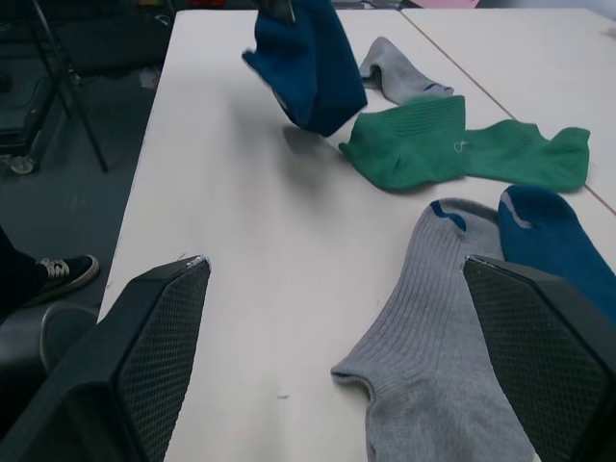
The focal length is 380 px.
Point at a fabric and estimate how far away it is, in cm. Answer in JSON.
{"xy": [402, 146], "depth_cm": 32.9}
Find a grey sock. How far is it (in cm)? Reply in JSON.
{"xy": [439, 408], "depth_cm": 18.2}
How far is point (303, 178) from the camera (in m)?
0.319
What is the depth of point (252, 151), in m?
0.345
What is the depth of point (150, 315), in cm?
6.7
